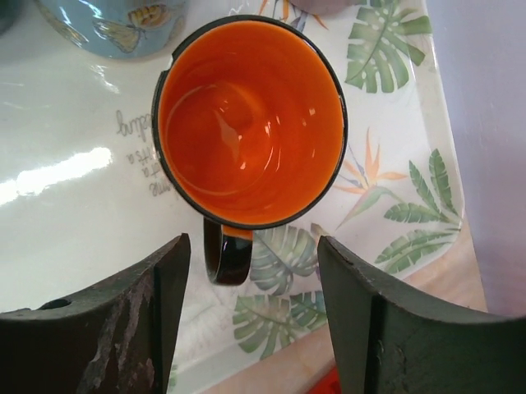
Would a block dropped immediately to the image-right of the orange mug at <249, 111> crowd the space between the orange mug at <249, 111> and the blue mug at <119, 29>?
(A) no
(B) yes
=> A
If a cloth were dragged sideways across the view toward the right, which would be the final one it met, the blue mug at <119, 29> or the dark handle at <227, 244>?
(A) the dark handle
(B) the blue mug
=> A
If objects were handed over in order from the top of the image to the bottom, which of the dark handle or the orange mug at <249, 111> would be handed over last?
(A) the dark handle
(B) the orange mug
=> A
